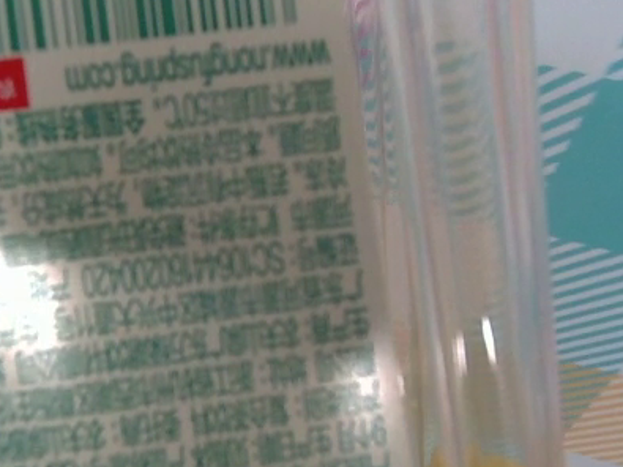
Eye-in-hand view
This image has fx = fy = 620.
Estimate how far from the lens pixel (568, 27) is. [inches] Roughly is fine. Pixel (568, 27) sits about 10 in away.
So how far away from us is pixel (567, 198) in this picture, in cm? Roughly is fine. Around 31 cm.
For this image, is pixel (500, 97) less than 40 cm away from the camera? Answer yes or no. Yes
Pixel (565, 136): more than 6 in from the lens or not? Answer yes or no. Yes
